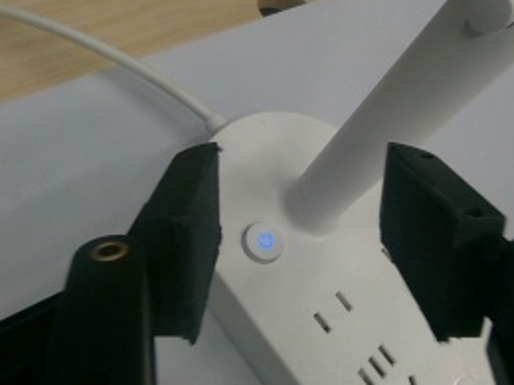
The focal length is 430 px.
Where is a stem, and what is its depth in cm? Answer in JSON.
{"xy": [358, 158], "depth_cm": 13.5}
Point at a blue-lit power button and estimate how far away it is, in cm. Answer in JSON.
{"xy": [265, 241], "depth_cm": 16.2}
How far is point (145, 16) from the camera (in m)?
0.28
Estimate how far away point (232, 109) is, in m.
0.23
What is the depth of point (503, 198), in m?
0.27
